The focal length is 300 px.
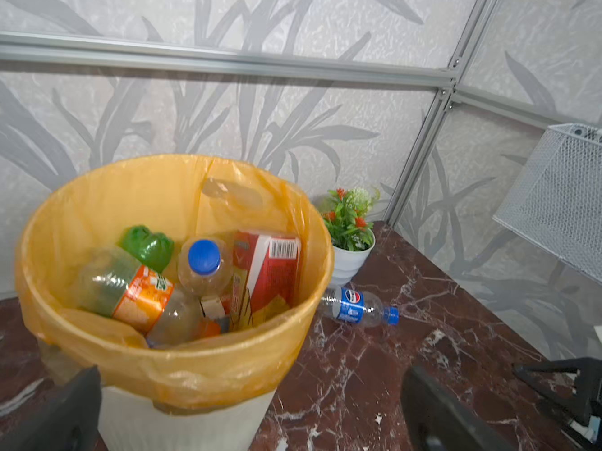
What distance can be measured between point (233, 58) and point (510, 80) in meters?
0.596

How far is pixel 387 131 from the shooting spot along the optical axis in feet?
2.623

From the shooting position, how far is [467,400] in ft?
1.842

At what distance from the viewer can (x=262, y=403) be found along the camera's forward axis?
0.944 feet

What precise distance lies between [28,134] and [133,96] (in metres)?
0.160

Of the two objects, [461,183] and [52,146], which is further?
[461,183]

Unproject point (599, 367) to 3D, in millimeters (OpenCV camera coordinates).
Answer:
(318, 143, 396)

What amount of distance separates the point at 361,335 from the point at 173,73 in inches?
21.55

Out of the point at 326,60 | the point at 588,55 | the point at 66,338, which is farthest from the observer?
the point at 588,55

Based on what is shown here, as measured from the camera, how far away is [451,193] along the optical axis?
2.786ft

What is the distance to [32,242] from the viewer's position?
201 mm

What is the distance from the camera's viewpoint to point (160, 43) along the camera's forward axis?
396 mm

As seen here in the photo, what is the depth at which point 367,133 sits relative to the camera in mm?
768

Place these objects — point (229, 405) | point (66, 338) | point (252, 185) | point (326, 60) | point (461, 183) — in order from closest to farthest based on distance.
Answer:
point (66, 338) → point (229, 405) → point (252, 185) → point (326, 60) → point (461, 183)

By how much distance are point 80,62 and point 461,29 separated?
0.777m

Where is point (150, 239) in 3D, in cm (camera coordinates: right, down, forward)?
(-18.4, 1.6, 34.6)

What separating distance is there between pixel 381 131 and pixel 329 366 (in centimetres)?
52.9

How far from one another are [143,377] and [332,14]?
599 millimetres

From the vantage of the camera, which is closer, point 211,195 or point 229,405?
point 229,405

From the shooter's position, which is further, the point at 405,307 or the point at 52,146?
the point at 405,307

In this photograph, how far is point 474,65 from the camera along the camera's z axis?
754 millimetres

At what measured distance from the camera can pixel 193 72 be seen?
469 millimetres

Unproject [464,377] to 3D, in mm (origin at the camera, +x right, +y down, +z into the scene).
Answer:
(277, 247, 597)
